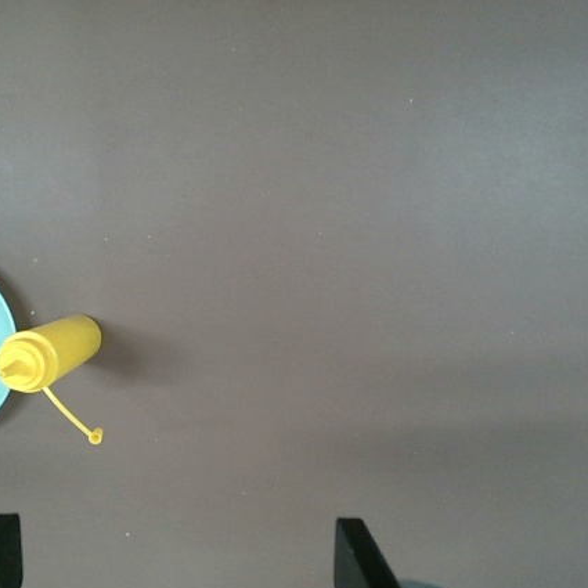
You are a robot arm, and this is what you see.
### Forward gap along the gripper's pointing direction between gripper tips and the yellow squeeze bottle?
Approx. 230 mm.

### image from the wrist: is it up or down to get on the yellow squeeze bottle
In the picture, up.

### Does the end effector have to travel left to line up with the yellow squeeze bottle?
Yes.

